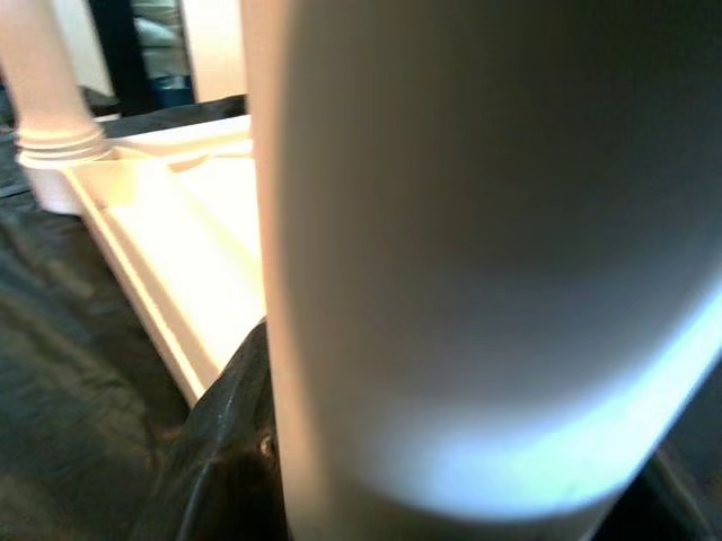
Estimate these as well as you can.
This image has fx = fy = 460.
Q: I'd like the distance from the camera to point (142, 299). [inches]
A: I'd estimate 7.9 inches.
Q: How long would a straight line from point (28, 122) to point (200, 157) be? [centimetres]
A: About 10.1 centimetres, straight-line.
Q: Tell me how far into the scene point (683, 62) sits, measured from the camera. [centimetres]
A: 3.9 centimetres, roughly.
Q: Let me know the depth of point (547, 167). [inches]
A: I'd say 1.7 inches.
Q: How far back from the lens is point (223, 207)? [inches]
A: 11.0 inches.
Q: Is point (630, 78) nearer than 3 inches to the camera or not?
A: Yes.
